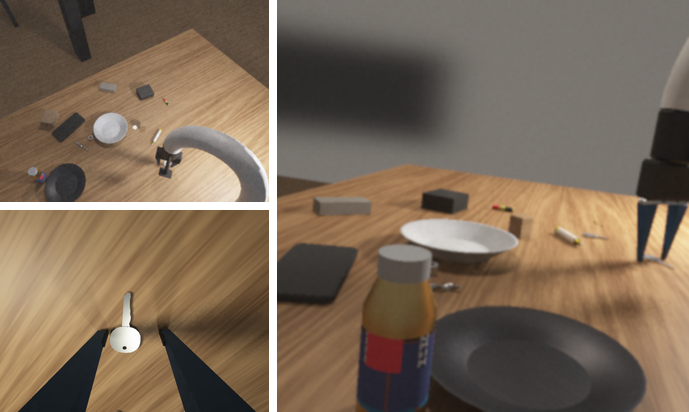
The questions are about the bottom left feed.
Under 4 inches from the camera, point <21, 339>?
A: No B: Yes
A
Would you say point <197, 297> is behind point <108, 375>, depth-wise, from the camera's view?
A: Yes B: No
B
How far away from the viewer does the key @ <125, 331> sit?
A: 14 inches B: 5 inches C: 8 inches
B
The key @ <125, 331> to point <64, 233>, how far?
A: 3 inches B: 2 inches C: 1 inch
A
I need to know which is nearer the camera, point <127, 322> or point <64, 233>.
A: point <64, 233> B: point <127, 322>
A
Point <97, 280> is how far from the camera?
A: 7 inches B: 4 inches
B
Depth estimate for point <106, 289>, please.
A: 9 inches B: 5 inches
B
